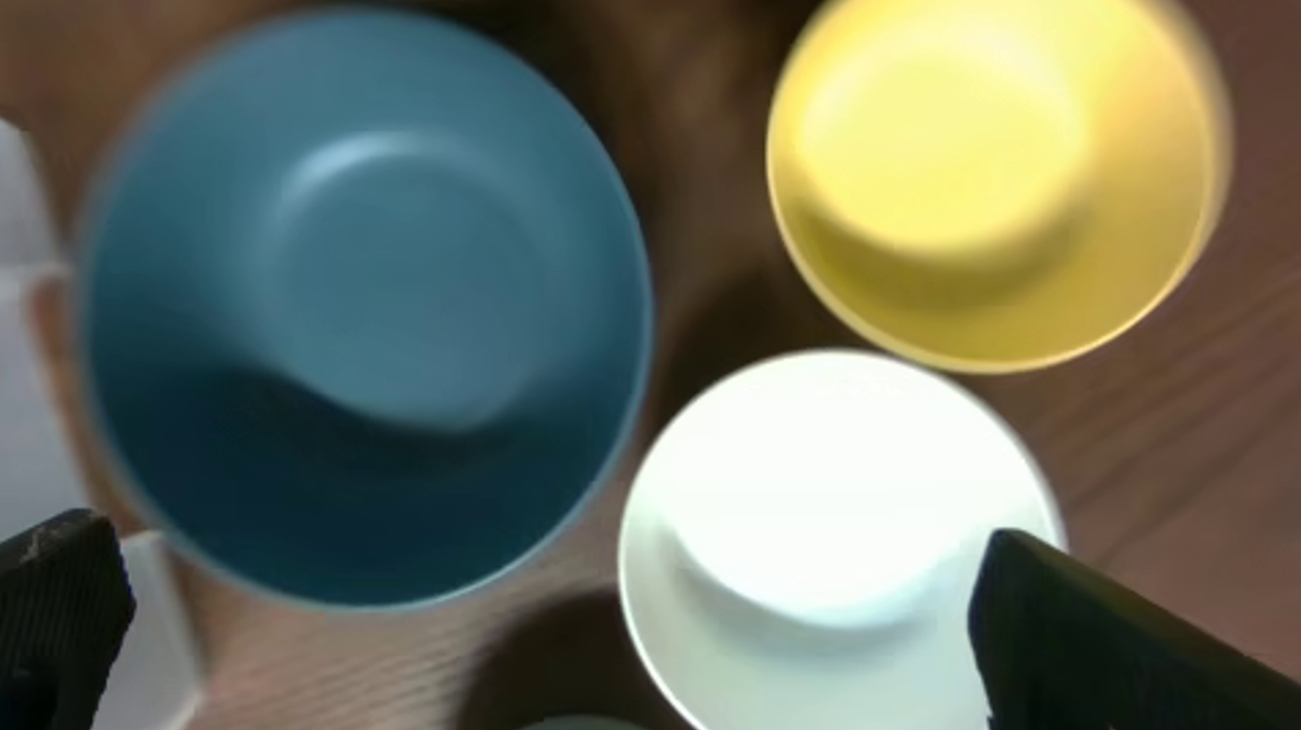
> To get the blue bowl at (364, 296) out of the picture by the shortest sideways route, do I slide it right or left?
Left.
> If I flick the blue bowl at (364, 296) sideways toward whichever left-or-right border of the image is farthest, does it go left or right?
Right.
